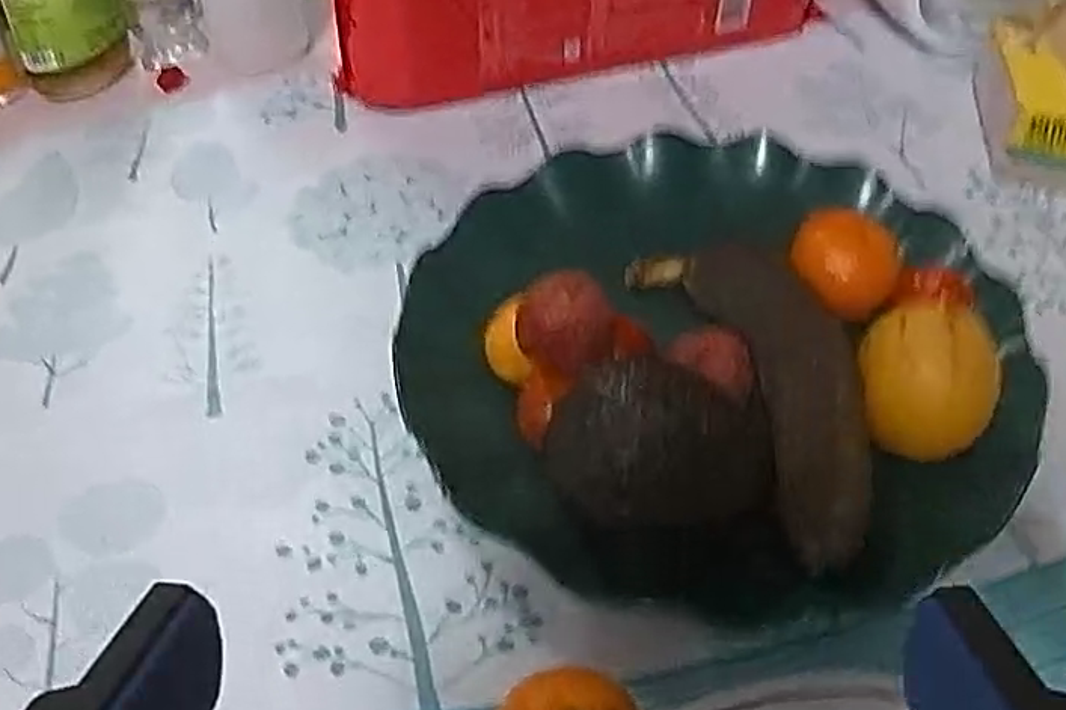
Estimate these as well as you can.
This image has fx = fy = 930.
The dark green scalloped plate sits 0.397 m from the camera.
The dark avocado at (652, 443) is approximately 0.069 m in width.
The camera is separated from the dark avocado at (652, 443) by 0.260 m.
